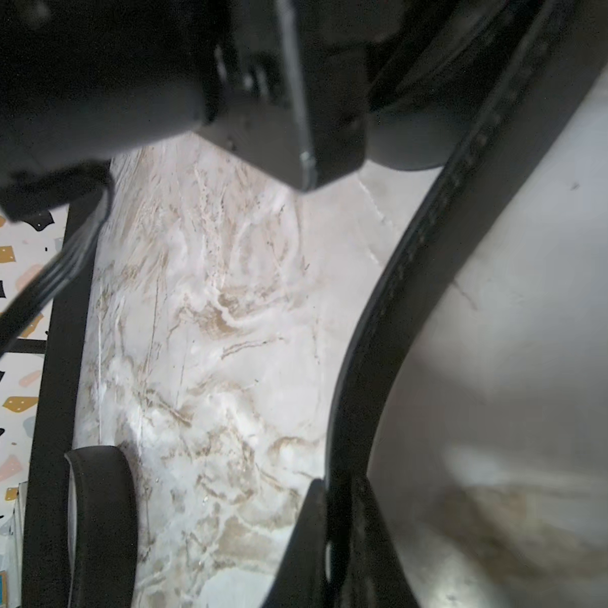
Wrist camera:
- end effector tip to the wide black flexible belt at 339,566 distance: 1.6cm
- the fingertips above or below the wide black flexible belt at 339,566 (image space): above
